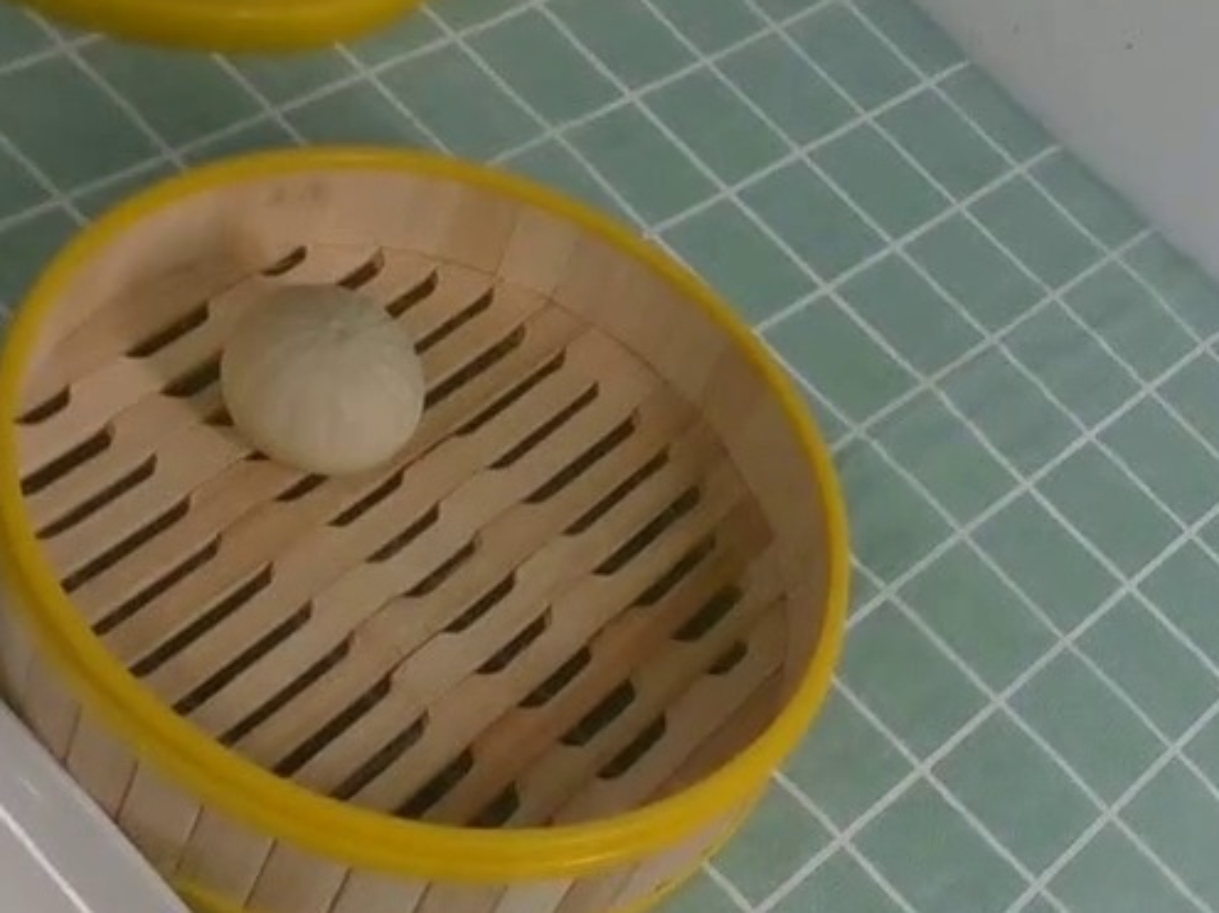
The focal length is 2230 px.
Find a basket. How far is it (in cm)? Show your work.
Pixel: (424, 687)
Opposite edges: (87, 233), (708, 854)
Apparent span = √((708 - 87)² + (854 - 233)²) = 878 px
True span ≈ 22.6 cm
Distance from the camera = focal length · true span / apparent span = 2230 · 22.6 / 878 = 57.4 cm
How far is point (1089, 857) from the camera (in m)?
0.674
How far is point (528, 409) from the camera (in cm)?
65.3
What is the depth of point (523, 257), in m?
0.657
